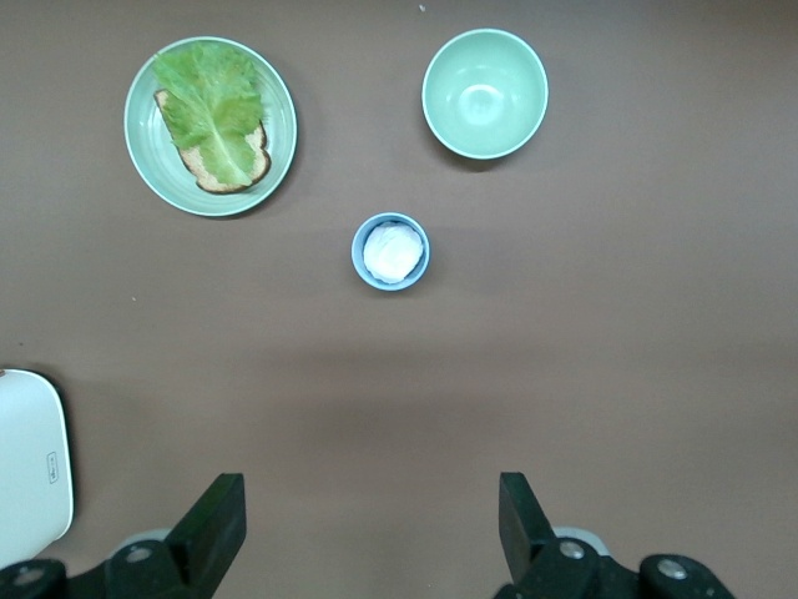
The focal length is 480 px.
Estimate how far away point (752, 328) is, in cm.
60.0
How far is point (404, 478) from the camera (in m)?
0.632
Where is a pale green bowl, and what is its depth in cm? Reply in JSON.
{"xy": [486, 86], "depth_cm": 55.1}
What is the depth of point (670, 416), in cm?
61.6
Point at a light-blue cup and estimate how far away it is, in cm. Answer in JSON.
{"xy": [389, 217], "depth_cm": 50.7}
